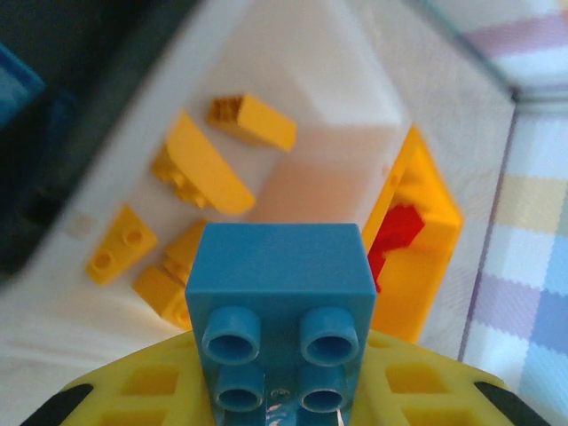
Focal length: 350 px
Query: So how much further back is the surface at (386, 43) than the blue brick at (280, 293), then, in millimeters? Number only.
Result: 234
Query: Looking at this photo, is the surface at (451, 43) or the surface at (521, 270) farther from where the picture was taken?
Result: surface at (521, 270)
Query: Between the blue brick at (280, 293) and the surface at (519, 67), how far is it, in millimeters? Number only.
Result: 544
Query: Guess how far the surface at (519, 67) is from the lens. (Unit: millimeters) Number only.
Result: 450
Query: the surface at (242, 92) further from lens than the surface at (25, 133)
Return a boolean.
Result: true
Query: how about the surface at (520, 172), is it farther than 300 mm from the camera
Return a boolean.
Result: true
